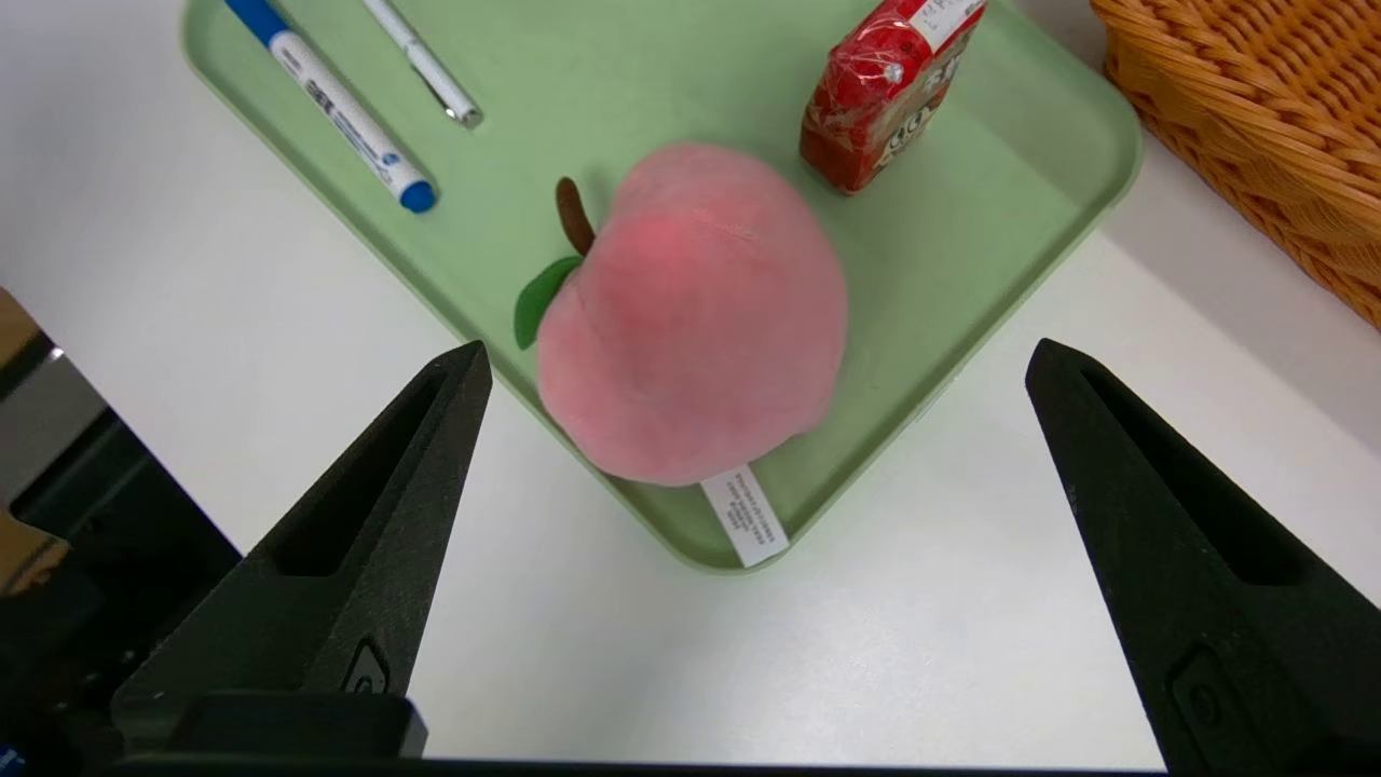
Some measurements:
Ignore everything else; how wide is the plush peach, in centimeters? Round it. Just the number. 10
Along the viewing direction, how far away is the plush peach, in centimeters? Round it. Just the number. 21
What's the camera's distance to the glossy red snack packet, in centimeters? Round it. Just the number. 21
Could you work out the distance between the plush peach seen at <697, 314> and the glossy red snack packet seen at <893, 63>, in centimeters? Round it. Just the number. 10
